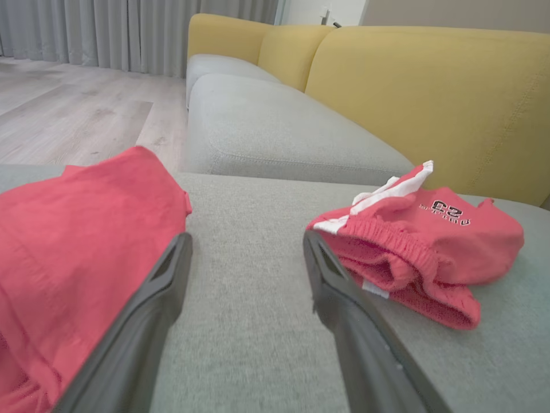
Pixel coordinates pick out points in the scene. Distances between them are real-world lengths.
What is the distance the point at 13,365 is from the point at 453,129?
874mm

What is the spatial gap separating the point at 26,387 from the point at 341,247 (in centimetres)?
19.7

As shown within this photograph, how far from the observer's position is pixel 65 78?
7.254 ft

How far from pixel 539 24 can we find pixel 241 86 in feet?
3.100

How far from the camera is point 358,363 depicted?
0.064 meters

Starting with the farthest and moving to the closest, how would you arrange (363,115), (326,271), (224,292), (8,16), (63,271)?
1. (8,16)
2. (363,115)
3. (224,292)
4. (63,271)
5. (326,271)

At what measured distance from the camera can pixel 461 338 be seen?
0.207m

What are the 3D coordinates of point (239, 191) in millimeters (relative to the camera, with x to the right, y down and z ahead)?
(-43, -18, 339)

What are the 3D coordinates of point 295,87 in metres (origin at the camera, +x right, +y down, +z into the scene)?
(0.117, -0.676, 1.639)

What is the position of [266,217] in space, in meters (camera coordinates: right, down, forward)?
(-0.009, 0.011, 0.292)

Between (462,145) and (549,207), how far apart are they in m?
0.326

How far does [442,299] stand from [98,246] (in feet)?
0.727

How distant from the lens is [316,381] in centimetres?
15.7

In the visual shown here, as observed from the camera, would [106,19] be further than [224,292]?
Yes

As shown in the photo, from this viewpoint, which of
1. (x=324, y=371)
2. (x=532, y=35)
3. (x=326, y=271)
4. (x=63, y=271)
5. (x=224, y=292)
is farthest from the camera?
(x=532, y=35)

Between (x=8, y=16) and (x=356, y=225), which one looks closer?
(x=356, y=225)

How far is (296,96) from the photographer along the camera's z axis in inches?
46.07

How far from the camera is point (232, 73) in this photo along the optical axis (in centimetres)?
150.0

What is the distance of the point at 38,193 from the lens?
0.155 m

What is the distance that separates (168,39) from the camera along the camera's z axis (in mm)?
2996

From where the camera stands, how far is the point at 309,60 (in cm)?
154.9

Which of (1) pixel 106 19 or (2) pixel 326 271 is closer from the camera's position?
(2) pixel 326 271

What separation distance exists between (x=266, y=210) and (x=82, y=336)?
212 mm
